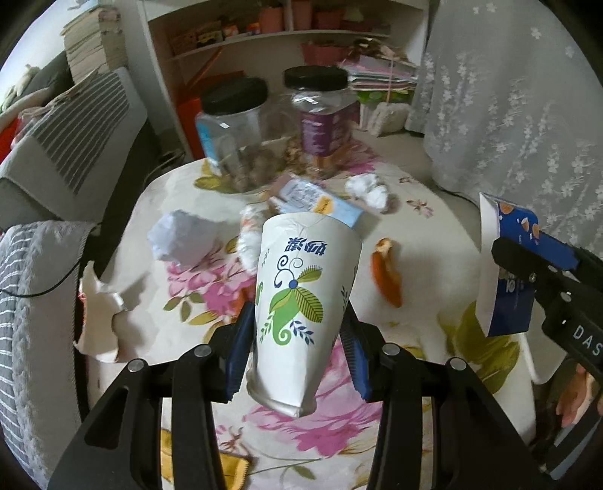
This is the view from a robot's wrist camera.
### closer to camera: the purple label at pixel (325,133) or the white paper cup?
white paper cup

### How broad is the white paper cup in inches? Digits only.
1.4

